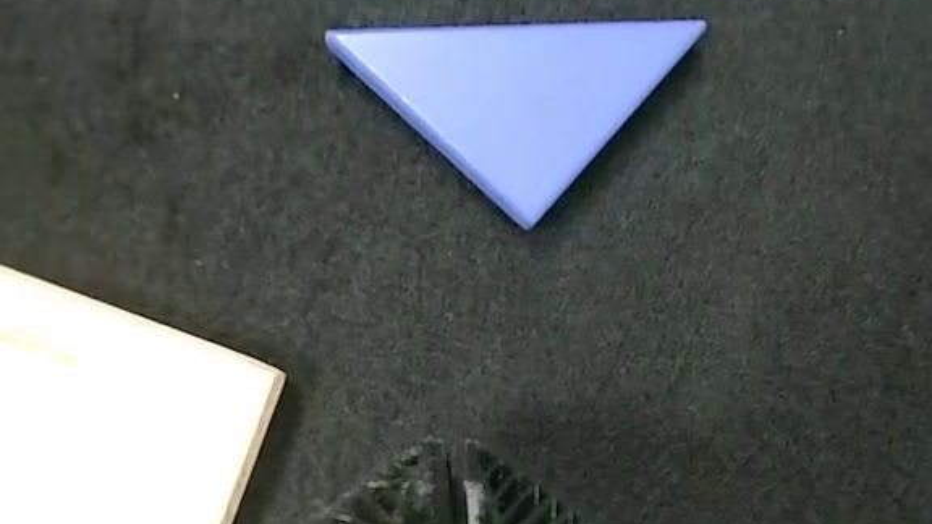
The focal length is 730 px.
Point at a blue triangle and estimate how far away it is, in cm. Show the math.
Position in the image: (521, 104)
Opposite edges: (515, 25), (521, 227)
Span in pixels = sqrt((521 - 515)^2 + (227 - 25)^2) = 202 px
Actual span: about 3.5 cm
Depth = focal length * actual span / span in pixels = 730 * 3.5 / 202 = 12.6 cm
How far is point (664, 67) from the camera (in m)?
0.131
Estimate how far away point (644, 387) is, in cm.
14.3
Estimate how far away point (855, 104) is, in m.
0.143
